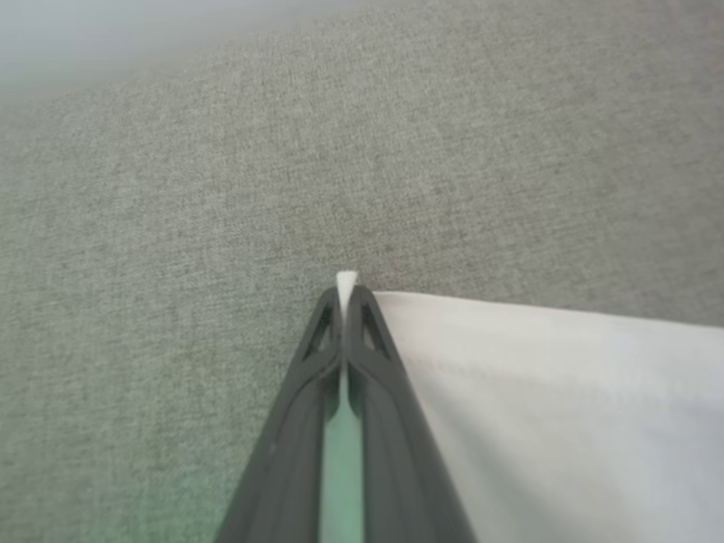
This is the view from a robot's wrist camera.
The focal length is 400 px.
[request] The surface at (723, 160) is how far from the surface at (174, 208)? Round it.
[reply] About 0.14 metres
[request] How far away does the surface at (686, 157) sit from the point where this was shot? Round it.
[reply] About 0.10 metres
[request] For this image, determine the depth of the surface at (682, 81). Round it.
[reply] About 0.10 metres
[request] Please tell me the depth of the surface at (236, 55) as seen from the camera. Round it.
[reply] About 0.12 metres
